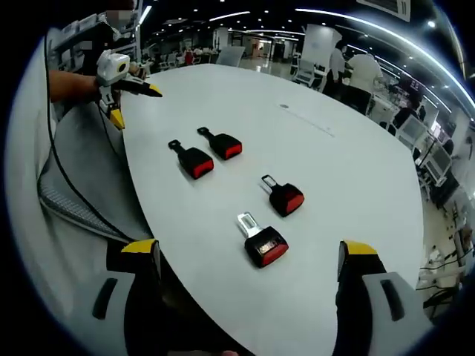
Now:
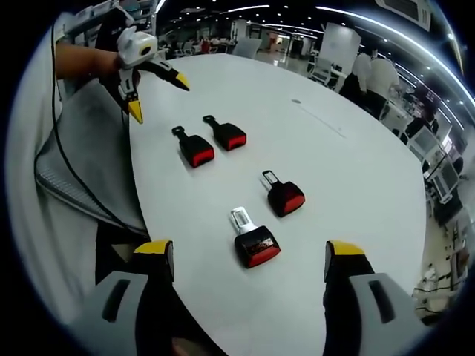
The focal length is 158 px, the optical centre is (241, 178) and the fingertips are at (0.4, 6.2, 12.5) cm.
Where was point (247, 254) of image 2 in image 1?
[259, 254]
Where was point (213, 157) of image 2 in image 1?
[212, 167]
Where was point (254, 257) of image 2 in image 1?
[265, 257]
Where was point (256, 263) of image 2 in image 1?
[268, 262]
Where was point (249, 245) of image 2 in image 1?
[260, 245]
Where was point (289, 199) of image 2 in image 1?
[290, 199]
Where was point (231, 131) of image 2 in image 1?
[227, 141]
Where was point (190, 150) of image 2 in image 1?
[189, 162]
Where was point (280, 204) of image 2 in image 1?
[281, 205]
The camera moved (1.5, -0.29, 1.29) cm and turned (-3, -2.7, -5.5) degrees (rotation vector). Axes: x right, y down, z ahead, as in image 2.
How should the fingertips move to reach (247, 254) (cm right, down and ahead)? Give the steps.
Same point in image 1: (259, 254)
Lens distortion: small
With the camera's turn undone = (259, 254) rotated by (3, 2.7, 5.5) degrees = (259, 246)
Shift in x = 259 − 247 = 12 px
Pixels from centre = 259 − 241 = 18 px
Depth = (focal length × move right − pixels from centre × move ahead) ÷ shift = (158 × 1.5 − 18 × 1.29) ÷ 12 = (237 − 23.22) ÷ 12 = 213.78 ÷ 12 = 17.8 cm
Right of the camera ≈ 0.7 cm
Down from the camera ≈ 9.4 cm
From the fingertips = (right, down, depth) − fingertips = (0.7, 9.4, 17.8) − (0.4, 6.2, 12.5) = (0.3, 3.2, 5.3) cm
Would closing now pinch that exact spot? no
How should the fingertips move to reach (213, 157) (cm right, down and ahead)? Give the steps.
Same point in image 1: (212, 167)
Lens distortion: small
With the camera's turn undone = (212, 167) rotated by (3, 2.7, 5.5) degrees = (221, 156)
Shift in x = 221 − 213 = 8 px, too small to triangulate
Depth ≈ 31.4 cm
Right of the camera = (x − centre x) × depth ÷ focal length = (213 − 241) × 31.4 ÷ 158 = -5.6 cm
Down from the camera = (y − centre y) × depth ÷ focal length = (157 − 178) × 31.4 ÷ 158 = -4.2 cm
From the fingertips = (right, down, depth) − fingertips = (-5.6, -4.2, 31.4) − (0.4, 6.2, 12.5) = (-6.0, -10.4, 18.9) cm
Would closing now pinch that exact spot? no
